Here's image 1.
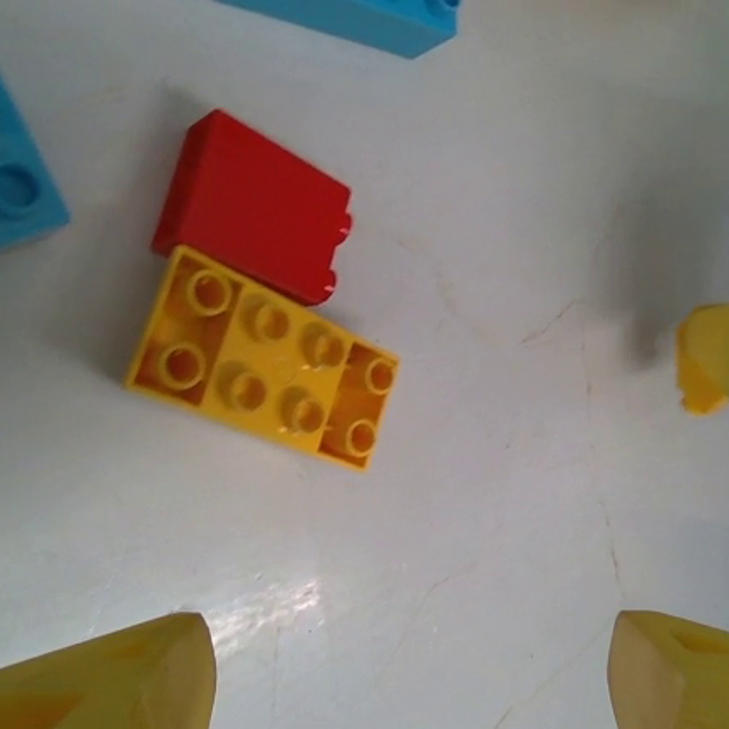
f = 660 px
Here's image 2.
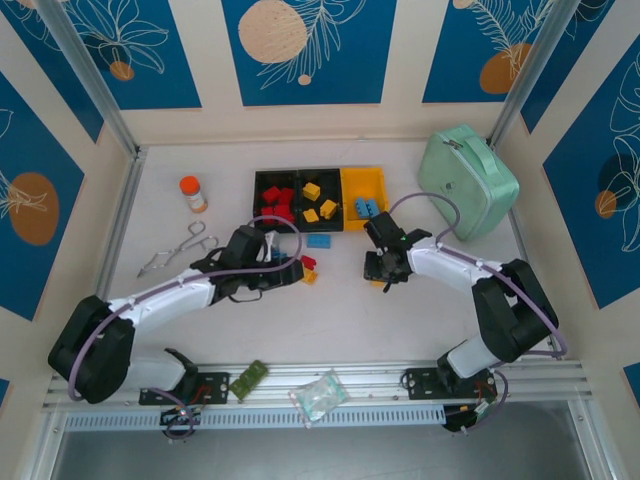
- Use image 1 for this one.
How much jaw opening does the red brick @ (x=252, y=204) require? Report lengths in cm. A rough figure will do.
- 4 centimeters
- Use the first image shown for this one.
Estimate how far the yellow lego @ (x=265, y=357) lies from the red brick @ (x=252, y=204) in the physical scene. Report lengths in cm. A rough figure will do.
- 3 centimeters
